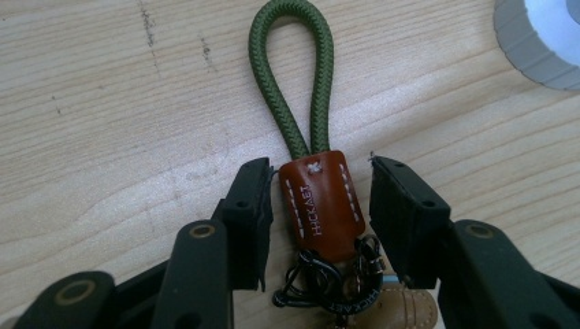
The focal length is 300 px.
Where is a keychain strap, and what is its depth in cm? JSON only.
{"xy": [285, 119], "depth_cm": 11.4}
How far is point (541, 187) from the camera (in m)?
0.119
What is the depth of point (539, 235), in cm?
11.7
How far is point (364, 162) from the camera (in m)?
0.118
